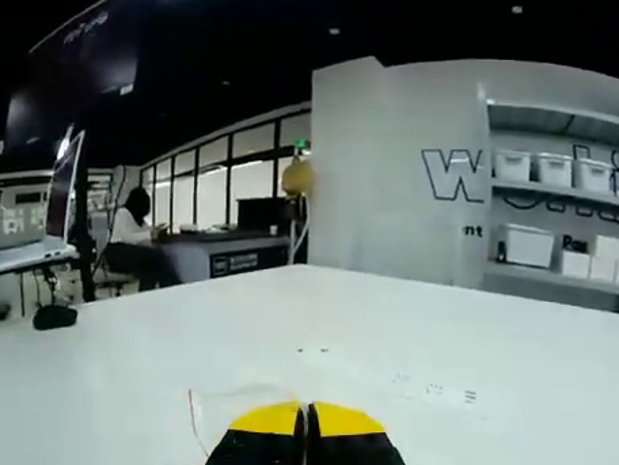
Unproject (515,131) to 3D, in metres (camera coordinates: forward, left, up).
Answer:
(1.853, -1.693, 0.901)

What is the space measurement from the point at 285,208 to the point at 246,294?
2028 millimetres

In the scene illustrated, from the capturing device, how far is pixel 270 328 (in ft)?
1.48

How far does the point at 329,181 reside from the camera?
2.72m

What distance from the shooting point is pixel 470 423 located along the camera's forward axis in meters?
0.20

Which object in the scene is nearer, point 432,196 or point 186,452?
point 186,452

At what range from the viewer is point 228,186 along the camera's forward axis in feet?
14.21

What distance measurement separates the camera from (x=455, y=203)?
2.24 meters

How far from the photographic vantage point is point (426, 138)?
2.33m

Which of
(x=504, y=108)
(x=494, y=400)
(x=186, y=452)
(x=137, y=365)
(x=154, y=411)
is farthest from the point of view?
(x=504, y=108)

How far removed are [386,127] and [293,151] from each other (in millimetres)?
1500

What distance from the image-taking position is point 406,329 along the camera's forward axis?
1.496 feet

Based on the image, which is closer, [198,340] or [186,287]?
[198,340]

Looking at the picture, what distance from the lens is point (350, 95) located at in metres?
2.58

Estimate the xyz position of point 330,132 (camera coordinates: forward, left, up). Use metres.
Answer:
(2.694, -0.208, 0.973)

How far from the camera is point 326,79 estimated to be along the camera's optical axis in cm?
267.7

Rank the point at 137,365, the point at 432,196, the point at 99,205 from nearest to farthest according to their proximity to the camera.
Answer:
the point at 137,365, the point at 432,196, the point at 99,205

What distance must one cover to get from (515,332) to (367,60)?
2.81m

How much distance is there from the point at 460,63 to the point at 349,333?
2.77 metres

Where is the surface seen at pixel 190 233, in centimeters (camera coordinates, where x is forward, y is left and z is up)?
(266.5, 115.4, 1.5)

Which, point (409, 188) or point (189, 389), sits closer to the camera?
point (189, 389)

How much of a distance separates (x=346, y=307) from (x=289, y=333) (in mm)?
178

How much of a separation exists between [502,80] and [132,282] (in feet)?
12.18
